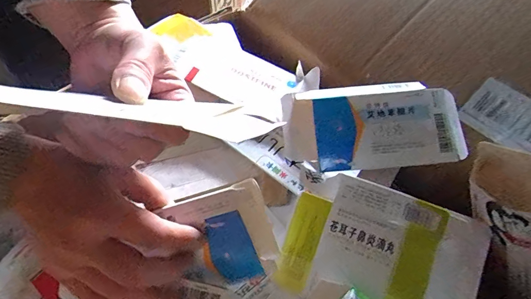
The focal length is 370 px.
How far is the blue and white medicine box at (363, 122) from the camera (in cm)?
33.8
